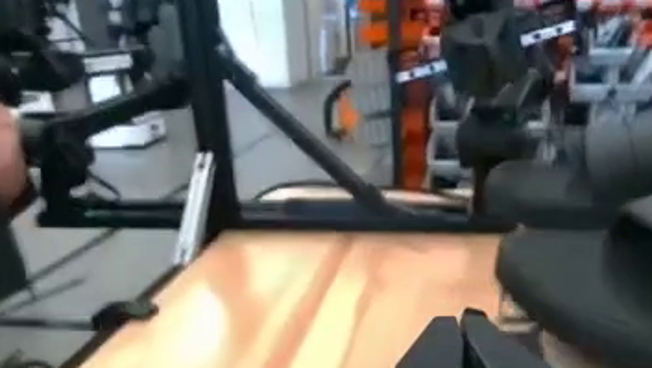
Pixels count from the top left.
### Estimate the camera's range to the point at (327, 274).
I'd say 65.2 cm.

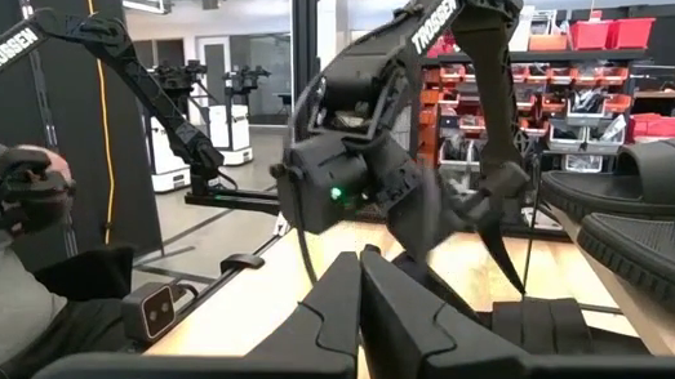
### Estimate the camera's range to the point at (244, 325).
I'd say 43.9 cm.

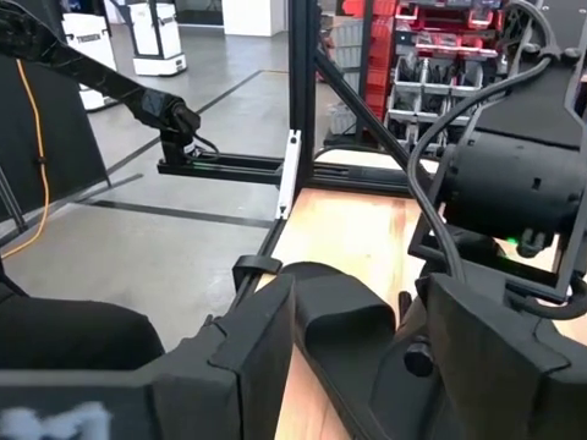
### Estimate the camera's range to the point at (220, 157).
I'd say 74.8 cm.

